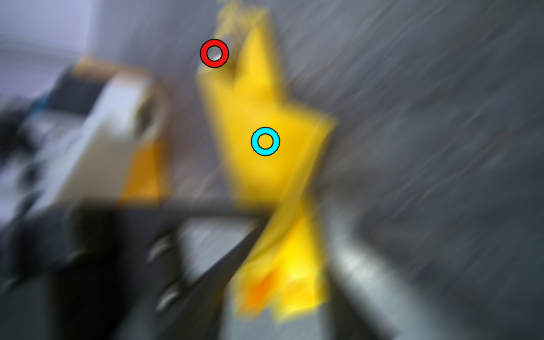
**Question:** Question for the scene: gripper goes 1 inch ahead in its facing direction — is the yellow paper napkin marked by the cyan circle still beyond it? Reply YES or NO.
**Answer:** YES

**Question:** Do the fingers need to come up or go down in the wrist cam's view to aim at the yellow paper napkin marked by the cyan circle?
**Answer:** Up

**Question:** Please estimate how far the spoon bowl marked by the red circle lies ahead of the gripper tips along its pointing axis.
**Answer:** 3.6 inches

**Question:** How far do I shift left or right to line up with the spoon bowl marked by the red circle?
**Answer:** Left 1.6 inches

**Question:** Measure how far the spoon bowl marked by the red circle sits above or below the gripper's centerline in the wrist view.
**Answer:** Up 3.6 inches

